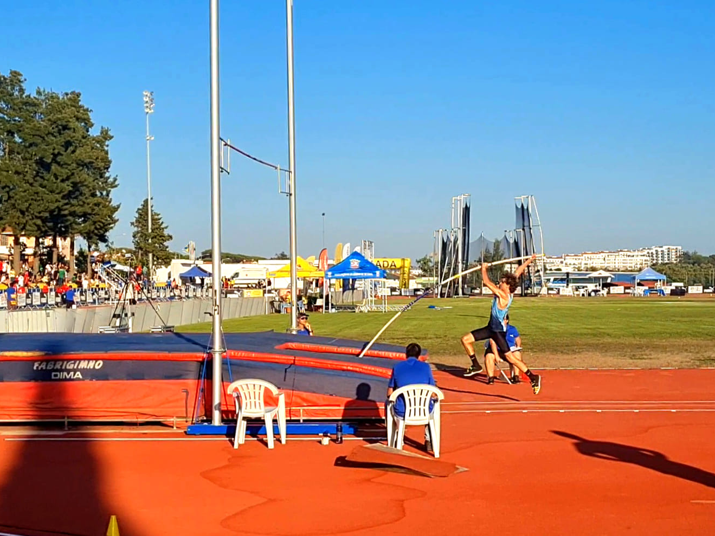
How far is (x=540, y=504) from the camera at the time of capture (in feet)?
28.0

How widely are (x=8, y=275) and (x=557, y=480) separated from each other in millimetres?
43834

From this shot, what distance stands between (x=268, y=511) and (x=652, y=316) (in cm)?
3874

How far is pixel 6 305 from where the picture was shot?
30.0 meters

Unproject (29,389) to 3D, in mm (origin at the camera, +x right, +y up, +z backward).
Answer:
(-4643, -1719, -13320)

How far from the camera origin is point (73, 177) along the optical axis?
56.5 m

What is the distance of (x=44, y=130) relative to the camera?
2187 inches

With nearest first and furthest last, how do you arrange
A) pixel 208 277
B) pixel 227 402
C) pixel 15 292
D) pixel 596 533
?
1. pixel 596 533
2. pixel 227 402
3. pixel 15 292
4. pixel 208 277

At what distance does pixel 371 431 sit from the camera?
12.7 m

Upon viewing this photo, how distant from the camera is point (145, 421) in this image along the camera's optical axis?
13372mm

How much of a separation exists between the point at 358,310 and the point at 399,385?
45201 millimetres

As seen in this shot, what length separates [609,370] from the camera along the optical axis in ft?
66.3

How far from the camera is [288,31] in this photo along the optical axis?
20.8 metres

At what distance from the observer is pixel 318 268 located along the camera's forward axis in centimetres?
6389

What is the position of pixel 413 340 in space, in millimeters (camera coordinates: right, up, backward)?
(1753, -2281, -29458)

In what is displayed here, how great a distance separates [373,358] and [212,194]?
374cm

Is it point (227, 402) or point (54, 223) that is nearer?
point (227, 402)

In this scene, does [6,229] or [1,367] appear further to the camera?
[6,229]

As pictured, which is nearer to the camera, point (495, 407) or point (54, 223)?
point (495, 407)

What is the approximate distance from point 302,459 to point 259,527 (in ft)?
9.36

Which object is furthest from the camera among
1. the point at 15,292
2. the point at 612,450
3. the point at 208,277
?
the point at 208,277

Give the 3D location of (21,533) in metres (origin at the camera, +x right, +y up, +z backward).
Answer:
(-2.73, -2.16, -7.66)

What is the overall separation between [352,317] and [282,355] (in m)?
33.6
